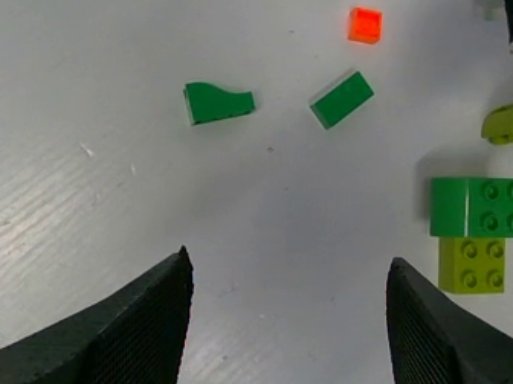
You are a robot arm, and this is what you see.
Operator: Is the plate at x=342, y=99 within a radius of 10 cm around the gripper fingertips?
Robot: no
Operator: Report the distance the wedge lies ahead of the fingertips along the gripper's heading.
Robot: approximately 14.1 cm
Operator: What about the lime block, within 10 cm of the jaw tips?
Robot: no
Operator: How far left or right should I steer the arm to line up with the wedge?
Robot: left by 4.1 cm
